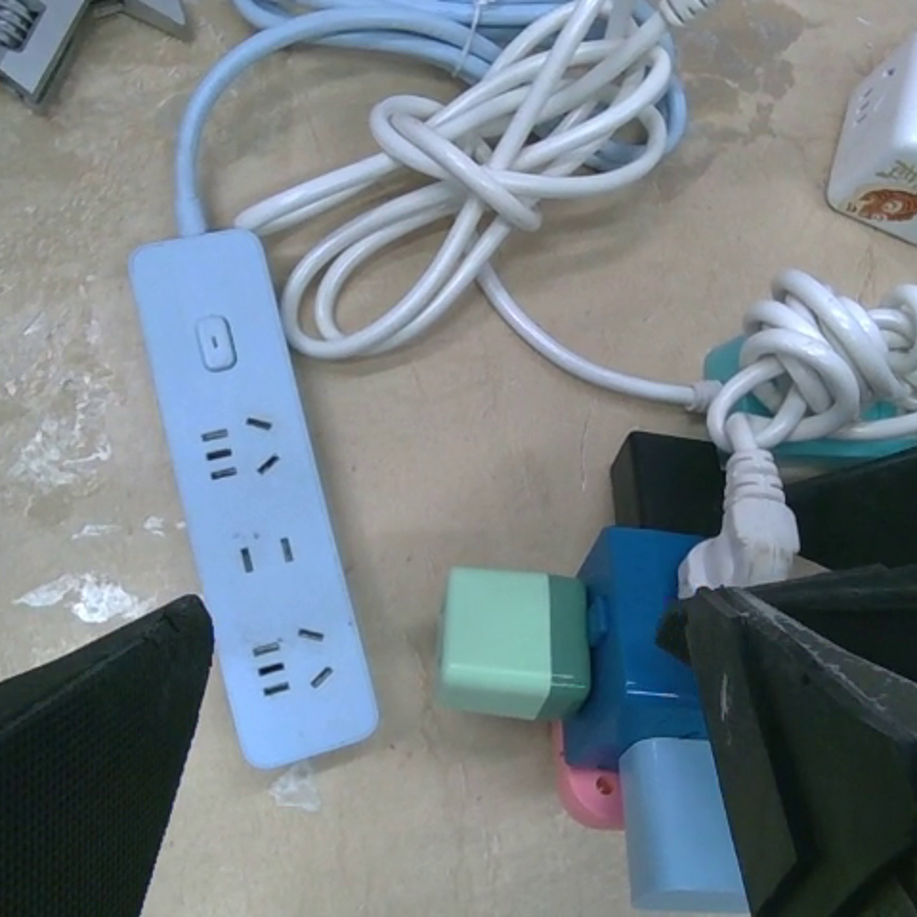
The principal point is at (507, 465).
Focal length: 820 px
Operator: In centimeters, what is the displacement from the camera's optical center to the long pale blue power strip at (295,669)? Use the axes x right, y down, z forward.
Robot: (-6.7, 6.4, 25.8)
